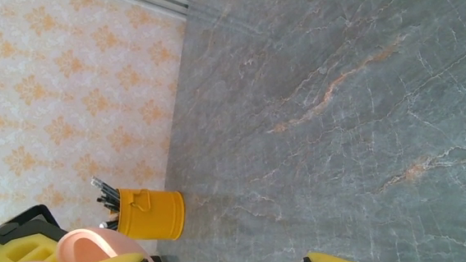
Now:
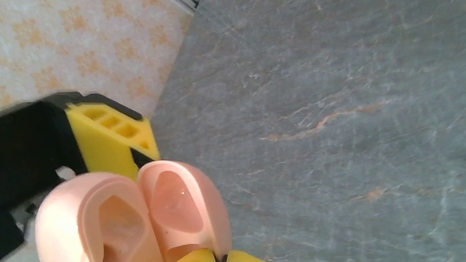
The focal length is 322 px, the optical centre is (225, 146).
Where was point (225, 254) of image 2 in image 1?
on the gripper
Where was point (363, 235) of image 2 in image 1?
[413, 232]
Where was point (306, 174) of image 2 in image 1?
[325, 163]
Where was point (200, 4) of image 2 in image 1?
[189, 6]
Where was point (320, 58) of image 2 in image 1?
[310, 15]
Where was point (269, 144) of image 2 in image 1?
[278, 135]
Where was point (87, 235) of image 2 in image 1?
moved
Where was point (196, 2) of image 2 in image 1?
[186, 6]
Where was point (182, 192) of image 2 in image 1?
moved
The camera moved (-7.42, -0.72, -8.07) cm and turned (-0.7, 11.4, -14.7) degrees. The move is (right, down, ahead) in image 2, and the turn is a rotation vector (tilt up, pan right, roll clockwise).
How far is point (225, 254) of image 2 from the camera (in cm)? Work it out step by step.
Match in image 1: it moves with the camera, so can't triangulate
Depth by eye ≈ 8.7 cm
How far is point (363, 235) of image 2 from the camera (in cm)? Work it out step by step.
Match in image 1: (413, 232)
Lens distortion: small
Without the rotation = (413, 232) rotated by (0.7, -11.4, 14.7) degrees = (311, 254)
Disparity in x = 311 - 363 = -52 px
Pixels from centre = 311 - 225 = 86 px
Depth = (focal length · move right - pixels from centre · move ahead) / disparity = (322 · (-7.42) - 86 · (-8.07)) / (-52) = (-2389.24 - (-694.02)) / (-52) = -1695.22 / (-52) = 32.6 cm
